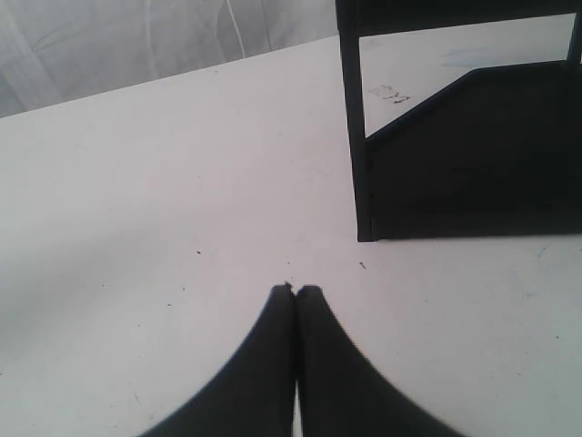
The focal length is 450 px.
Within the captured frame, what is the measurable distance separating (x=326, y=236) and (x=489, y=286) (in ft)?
0.43

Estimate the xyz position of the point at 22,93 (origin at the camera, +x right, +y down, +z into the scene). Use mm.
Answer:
(-461, -181, 781)

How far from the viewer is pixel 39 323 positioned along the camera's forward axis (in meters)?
0.35

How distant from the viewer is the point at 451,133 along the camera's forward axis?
470 mm

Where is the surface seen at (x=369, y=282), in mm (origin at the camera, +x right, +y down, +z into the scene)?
(60, 63, 333)

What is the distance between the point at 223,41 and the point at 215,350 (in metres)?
0.66

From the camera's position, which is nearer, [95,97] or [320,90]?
[320,90]

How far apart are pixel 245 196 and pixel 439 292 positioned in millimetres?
215

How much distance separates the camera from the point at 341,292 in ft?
1.08

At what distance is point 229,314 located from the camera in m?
0.33

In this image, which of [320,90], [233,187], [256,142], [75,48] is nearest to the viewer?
[233,187]

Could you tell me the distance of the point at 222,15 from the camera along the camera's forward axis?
80.7cm

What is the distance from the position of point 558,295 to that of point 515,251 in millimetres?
45

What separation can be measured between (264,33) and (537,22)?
456 millimetres

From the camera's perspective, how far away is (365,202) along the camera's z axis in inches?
13.84

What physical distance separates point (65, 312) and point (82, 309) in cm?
1.4

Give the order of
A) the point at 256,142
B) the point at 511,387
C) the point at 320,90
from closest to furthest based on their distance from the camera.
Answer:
1. the point at 511,387
2. the point at 256,142
3. the point at 320,90

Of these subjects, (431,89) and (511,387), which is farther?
(431,89)

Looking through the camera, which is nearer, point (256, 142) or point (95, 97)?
point (256, 142)

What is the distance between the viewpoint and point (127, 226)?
17.61 inches

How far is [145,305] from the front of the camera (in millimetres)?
351

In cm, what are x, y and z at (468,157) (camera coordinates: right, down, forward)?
(16.9, -3.8, 42.3)

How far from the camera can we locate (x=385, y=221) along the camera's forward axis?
36.7 centimetres
